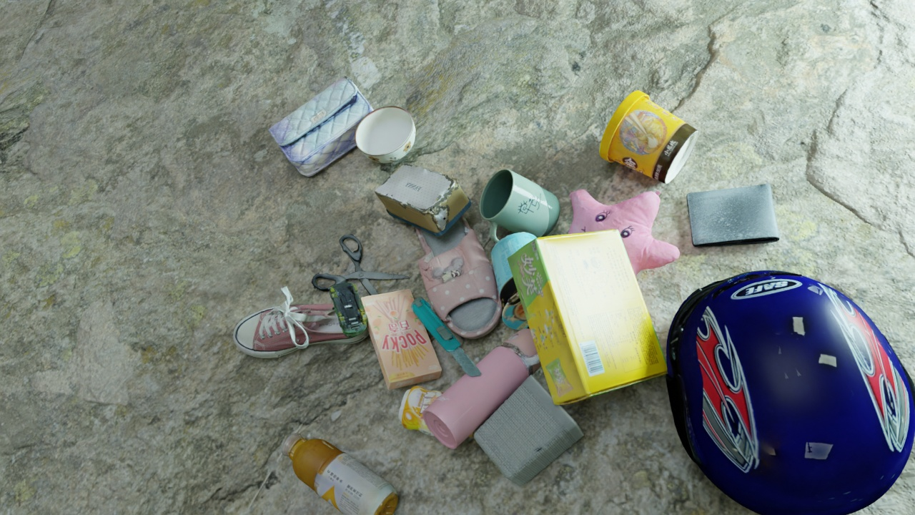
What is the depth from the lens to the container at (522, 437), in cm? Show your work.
Opposite edges: (498, 468), (562, 407)
Physical size across the view ≈ 11.9 cm
Apparent size = √((562 − 498)² + (468 − 407)²) = 88 px
Focal length ≈ 660 px
Distance = focal length × physical size / apparent size = 660 × 11.9 / 88 = 89.2 cm
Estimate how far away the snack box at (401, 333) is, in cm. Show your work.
Opposite edges: (386, 293), (416, 384)
Physical size across the view ≈ 14.9 cm
Apparent size = √((416 − 386)² + (384 − 293)²) = 96 px
Distance = focal length × physical size / apparent size = 660 × 14.9 / 96 = 102.4 cm
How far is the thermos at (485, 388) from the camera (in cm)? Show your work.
Opposite edges: (433, 436), (532, 337)
Physical size across the view ≈ 19.1 cm
Apparent size = √((532 − 433)² + (436 − 337)²) = 140 px
Distance = focal length × physical size / apparent size = 660 × 19.1 / 140 = 90.0 cm
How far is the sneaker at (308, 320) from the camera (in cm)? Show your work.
Opposite edges: (235, 344), (367, 318)
Physical size across the view ≈ 21.7 cm
Apparent size = √((367 − 235)² + (344 − 318)²) = 135 px
Distance = focal length × physical size / apparent size = 660 × 21.7 / 135 = 106.1 cm
